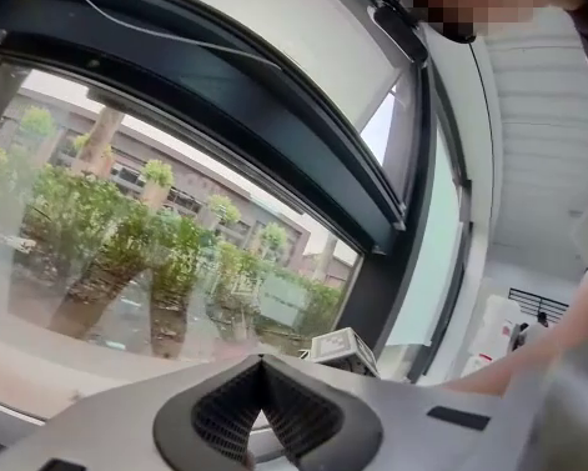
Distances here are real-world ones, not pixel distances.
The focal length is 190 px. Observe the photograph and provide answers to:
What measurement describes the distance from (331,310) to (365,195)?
29.1 centimetres

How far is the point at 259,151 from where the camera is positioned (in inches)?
9.11

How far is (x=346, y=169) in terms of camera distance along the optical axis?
293mm

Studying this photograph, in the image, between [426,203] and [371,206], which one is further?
[426,203]

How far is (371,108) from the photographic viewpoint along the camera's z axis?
662 millimetres

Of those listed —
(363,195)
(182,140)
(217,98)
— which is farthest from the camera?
(363,195)

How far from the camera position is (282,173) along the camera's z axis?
0.866ft

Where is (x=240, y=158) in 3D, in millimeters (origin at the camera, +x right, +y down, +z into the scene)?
(-71, -109, 250)

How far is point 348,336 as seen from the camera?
245 millimetres

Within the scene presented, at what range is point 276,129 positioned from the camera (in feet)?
0.70

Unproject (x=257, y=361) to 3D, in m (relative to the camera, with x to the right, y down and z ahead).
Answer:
(-0.018, 0.068, 0.086)

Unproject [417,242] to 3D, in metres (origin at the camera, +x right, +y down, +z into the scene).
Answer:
(0.297, 0.011, 0.427)

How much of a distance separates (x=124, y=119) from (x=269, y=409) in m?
0.35

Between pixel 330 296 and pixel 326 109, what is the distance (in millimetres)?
383

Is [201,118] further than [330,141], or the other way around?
[330,141]

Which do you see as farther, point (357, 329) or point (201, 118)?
point (357, 329)

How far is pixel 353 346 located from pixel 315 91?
0.34m

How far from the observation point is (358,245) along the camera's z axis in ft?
1.44

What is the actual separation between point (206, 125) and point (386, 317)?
0.48 m

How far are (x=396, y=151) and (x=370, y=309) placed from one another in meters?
0.44

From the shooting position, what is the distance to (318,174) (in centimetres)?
26.0

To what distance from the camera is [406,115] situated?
533 mm

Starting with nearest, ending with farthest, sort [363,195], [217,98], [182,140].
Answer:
[217,98], [182,140], [363,195]
